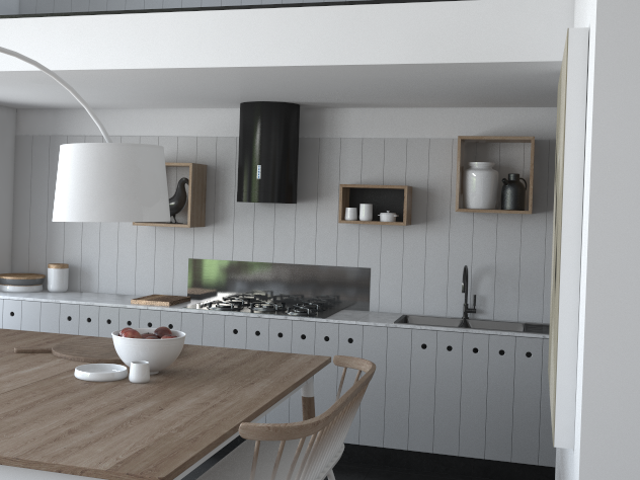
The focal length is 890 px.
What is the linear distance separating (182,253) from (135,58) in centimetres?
226

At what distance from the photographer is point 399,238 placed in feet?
20.2

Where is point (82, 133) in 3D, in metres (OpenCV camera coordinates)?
(-1.82, -0.82, 6.71)

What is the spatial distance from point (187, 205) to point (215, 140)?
517 mm

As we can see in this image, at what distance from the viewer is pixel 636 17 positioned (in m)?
2.32

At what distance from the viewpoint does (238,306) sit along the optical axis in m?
6.08

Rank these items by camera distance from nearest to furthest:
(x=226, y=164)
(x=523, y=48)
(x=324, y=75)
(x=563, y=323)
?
(x=563, y=323)
(x=523, y=48)
(x=324, y=75)
(x=226, y=164)

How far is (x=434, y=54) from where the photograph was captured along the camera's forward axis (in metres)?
4.18

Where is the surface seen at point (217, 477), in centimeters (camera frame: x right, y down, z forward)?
(-38, 88, 333)

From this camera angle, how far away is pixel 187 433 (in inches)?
111

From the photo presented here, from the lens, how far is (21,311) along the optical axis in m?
6.23

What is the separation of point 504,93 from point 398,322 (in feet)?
5.07

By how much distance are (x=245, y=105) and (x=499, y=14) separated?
2.30 metres

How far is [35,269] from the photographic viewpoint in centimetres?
682

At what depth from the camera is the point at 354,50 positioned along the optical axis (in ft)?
14.0

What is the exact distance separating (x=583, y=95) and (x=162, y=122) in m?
4.38

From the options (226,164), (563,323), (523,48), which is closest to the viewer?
(563,323)

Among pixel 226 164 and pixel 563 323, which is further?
pixel 226 164

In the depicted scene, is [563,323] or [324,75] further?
[324,75]

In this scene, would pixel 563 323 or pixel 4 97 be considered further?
pixel 4 97

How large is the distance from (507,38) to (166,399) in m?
2.22

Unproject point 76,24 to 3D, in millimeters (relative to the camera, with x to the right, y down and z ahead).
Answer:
(-1288, -1136, 4604)

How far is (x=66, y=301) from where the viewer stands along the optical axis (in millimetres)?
6138
